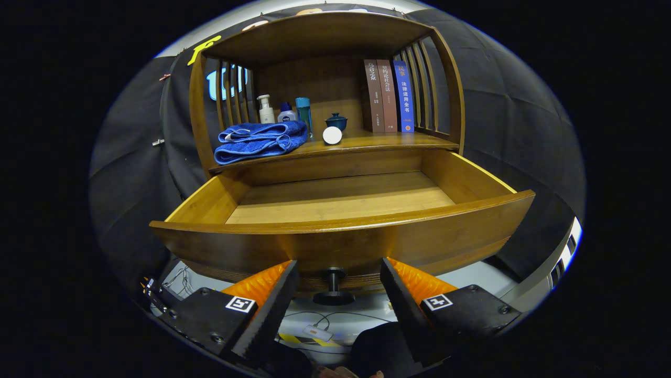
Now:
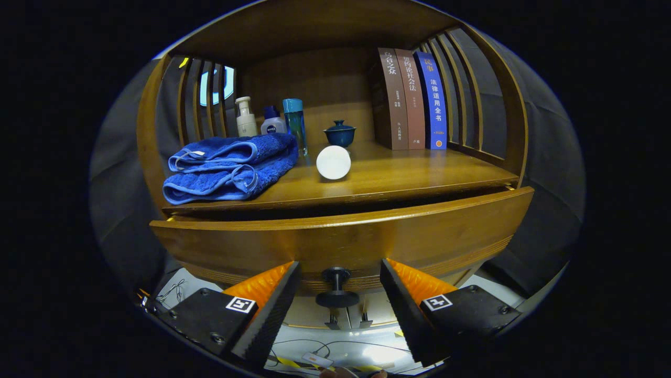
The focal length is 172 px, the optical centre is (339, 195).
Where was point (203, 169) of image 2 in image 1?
[252, 139]
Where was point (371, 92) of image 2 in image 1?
[360, 91]
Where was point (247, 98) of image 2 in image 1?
[267, 96]
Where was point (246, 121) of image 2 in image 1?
[267, 113]
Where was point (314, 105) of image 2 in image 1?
[317, 101]
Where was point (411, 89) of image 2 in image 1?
[386, 90]
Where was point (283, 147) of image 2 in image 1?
[299, 129]
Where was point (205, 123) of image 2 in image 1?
[235, 112]
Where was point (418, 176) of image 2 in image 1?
[380, 142]
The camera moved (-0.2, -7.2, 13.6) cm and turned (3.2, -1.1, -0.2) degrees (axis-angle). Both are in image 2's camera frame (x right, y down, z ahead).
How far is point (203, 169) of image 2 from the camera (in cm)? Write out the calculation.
Match in image 1: (252, 139)
Lens distortion: too large to triangulate
Estimated depth: about 14.7 cm
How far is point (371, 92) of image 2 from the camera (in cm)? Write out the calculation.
Match in image 1: (360, 91)
Lens distortion: too large to triangulate
Estimated depth: about 35.8 cm
